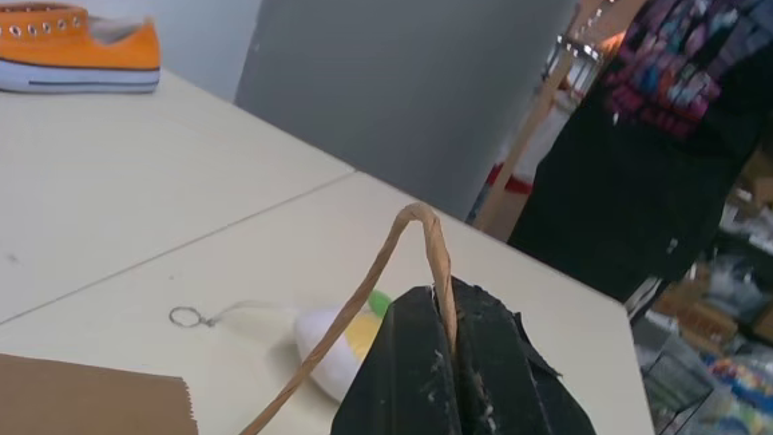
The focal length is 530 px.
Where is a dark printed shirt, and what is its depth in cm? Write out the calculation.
Position in the image: (692, 110)
Edge pixels: (613, 52), (752, 152)
Span in the image = sqrt((752 - 613)^2 + (152 - 52)^2) = 171 px
Actual span ≈ 27.4 cm
Distance from the camera = focal length * actual span / span in the image = 530 * 27.4 / 171 = 84.9 cm
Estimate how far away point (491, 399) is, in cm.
6.3
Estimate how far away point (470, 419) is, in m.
0.063
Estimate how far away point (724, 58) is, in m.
0.774
